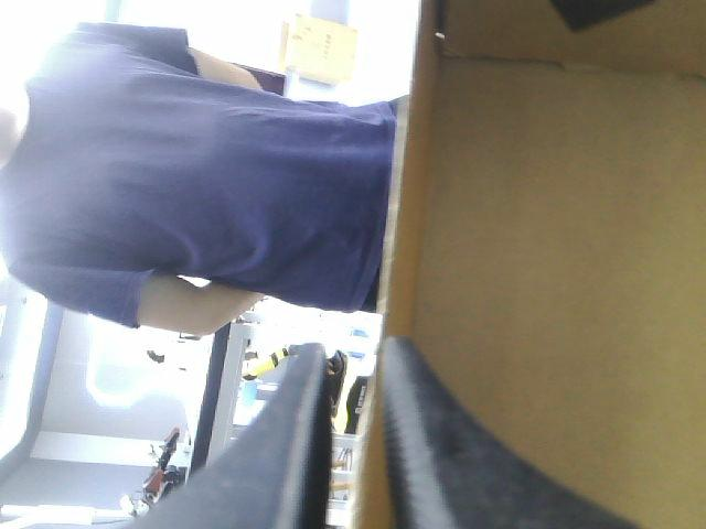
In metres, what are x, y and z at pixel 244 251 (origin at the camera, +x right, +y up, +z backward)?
(-0.171, -0.024, -0.895)

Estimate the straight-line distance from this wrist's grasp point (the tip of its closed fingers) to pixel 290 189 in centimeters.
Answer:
76.9

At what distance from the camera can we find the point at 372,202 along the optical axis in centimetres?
91.5

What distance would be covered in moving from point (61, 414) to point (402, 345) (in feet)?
18.861

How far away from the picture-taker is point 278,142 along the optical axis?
88.5 cm

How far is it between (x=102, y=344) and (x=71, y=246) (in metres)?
4.570

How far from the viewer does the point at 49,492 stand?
450.8 centimetres

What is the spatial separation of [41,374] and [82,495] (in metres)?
1.128

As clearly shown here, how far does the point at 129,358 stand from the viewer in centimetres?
499.3

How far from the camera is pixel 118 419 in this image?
16.457 ft

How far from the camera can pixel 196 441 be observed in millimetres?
1840

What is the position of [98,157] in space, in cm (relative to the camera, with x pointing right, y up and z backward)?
(-38.9, 12.6, -85.6)

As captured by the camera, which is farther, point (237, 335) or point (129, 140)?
point (237, 335)

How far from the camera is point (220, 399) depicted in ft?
6.177

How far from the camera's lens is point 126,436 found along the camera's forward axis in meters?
5.049

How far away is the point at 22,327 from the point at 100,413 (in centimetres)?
103.5

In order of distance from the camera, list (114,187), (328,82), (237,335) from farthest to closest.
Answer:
1. (328,82)
2. (237,335)
3. (114,187)

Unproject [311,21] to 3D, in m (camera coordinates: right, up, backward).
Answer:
(-0.282, 1.655, -4.190)

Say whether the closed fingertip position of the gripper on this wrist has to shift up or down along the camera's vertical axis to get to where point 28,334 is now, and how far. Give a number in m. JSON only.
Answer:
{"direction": "down", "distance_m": 0.809}

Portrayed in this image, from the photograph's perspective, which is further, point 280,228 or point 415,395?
point 280,228

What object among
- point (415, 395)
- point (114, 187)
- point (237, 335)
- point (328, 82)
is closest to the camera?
point (415, 395)

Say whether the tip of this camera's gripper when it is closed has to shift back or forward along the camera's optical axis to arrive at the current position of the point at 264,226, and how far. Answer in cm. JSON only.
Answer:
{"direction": "forward", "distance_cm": 75.9}

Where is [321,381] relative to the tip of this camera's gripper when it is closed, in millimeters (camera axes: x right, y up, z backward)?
(-6, 6, 23)

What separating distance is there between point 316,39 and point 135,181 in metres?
3.661

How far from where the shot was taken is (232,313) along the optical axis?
38.37 inches

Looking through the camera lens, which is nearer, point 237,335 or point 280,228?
point 280,228

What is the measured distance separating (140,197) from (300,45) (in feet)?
11.914
